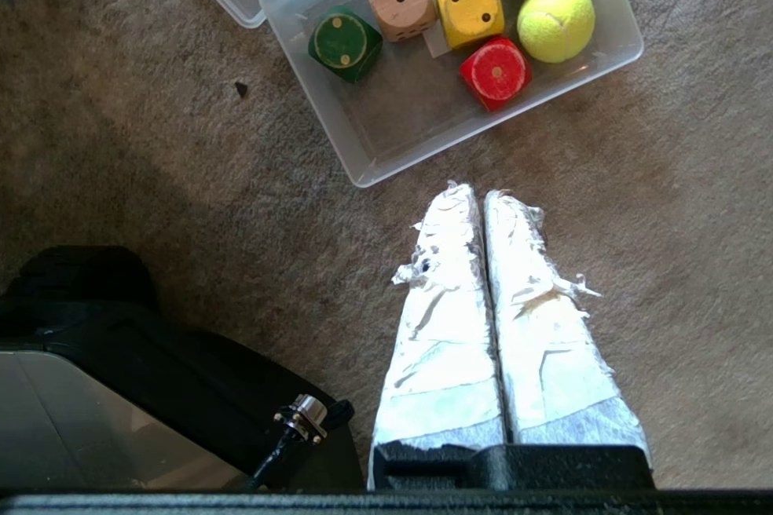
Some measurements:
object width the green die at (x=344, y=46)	5.5 cm.
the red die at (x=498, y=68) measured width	5.2 cm.
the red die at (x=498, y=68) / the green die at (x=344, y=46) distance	13.3 cm.
